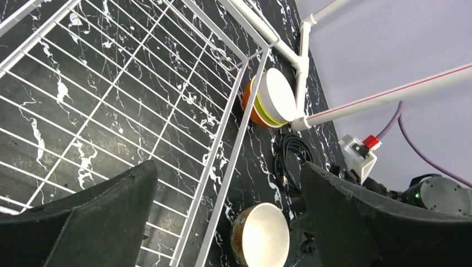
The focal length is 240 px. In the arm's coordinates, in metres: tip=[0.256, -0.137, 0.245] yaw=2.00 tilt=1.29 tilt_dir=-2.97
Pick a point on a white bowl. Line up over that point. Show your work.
White bowl: at (274, 93)
Going straight down, the gripper lands at: (111, 189)
Error right in the picture ≈ 0.228 m
Error up in the picture ≈ 0.183 m
Picture right, in the arm's axes = (cos(yaw), sin(yaw)) = (cos(2.00), sin(2.00)) = (-0.416, 0.909)
Picture up, in the arm's axes = (-sin(yaw), cos(yaw)) = (-0.909, -0.416)
Move = error right × picture right + error up × picture up = 0.228 × (-0.416, 0.909) + 0.183 × (-0.909, -0.416) = (-0.261, 0.131) m
Goal = tip + move = (0.256, -0.137) + (-0.261, 0.131) = (-0.005, -0.006) m
Length of the move = √((-0.261)² + 0.131²) = 0.292 m
Lined up to begin with (within 0.02 m)? 0.292 ≥ 0.02, so no
